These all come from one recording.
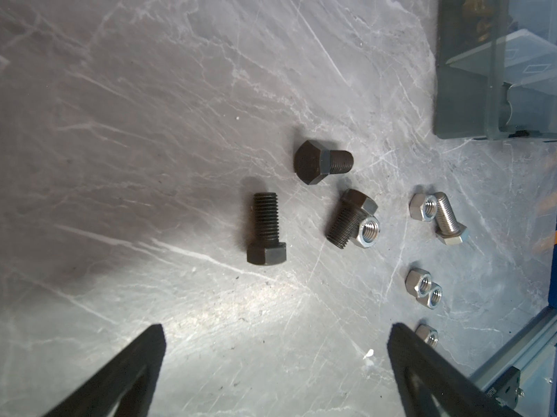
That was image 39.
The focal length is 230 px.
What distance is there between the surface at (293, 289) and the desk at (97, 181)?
roughly 13.4 cm
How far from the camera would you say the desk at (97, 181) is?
roughly 11.3 cm
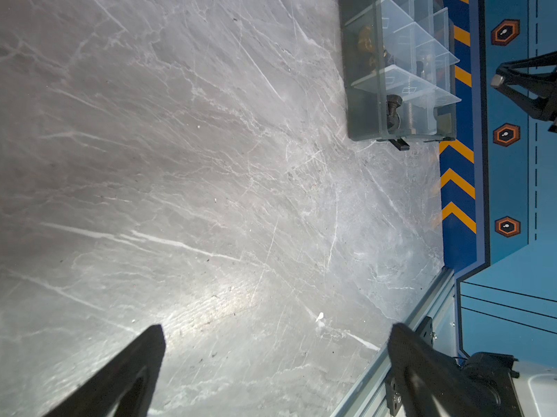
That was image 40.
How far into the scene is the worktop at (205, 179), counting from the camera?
roughly 17.3 cm
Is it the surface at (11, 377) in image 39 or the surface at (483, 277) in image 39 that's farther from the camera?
the surface at (483, 277) in image 39
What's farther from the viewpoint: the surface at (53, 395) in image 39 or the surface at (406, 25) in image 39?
the surface at (406, 25) in image 39
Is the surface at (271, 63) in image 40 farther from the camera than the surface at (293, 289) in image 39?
yes
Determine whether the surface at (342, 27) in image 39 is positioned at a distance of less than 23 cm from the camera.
yes
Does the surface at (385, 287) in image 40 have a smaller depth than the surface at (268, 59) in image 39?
no
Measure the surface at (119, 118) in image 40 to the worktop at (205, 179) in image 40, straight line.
roughly 6.1 cm
